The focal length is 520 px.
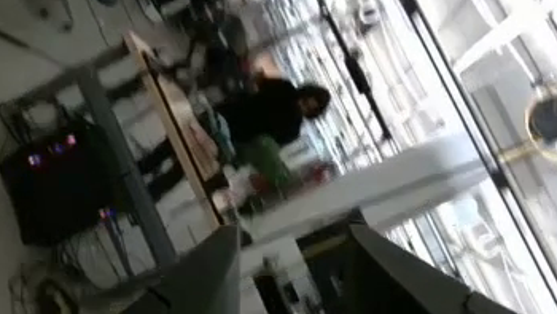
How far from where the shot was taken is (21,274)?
7.124ft

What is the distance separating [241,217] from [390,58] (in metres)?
2.60

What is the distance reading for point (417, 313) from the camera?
0.233 feet

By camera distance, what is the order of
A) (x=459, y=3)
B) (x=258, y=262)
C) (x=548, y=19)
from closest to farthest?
(x=258, y=262) → (x=548, y=19) → (x=459, y=3)

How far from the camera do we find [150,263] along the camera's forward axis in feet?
9.65

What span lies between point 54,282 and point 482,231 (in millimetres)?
3541

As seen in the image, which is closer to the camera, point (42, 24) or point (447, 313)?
point (447, 313)

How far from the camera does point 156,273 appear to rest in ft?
8.75

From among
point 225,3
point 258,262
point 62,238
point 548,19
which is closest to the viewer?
point 62,238

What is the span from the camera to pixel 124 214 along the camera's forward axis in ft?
8.11

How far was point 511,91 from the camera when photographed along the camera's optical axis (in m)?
3.96

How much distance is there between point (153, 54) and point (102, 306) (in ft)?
4.51

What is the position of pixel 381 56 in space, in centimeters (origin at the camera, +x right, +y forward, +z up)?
(93.9, 487.6, 92.9)

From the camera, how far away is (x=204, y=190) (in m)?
2.52

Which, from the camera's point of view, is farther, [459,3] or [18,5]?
[459,3]

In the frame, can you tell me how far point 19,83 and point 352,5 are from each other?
10.112 ft

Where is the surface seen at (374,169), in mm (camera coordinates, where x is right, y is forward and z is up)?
(624, 3461, -84)

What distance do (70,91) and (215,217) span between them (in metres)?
1.12

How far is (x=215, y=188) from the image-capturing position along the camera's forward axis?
263.7 cm

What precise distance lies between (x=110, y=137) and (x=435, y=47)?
6.905ft

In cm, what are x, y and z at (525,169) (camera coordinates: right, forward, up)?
(190.0, 413.1, -9.9)

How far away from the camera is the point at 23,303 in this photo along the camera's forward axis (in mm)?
2096

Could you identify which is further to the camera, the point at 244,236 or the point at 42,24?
the point at 42,24
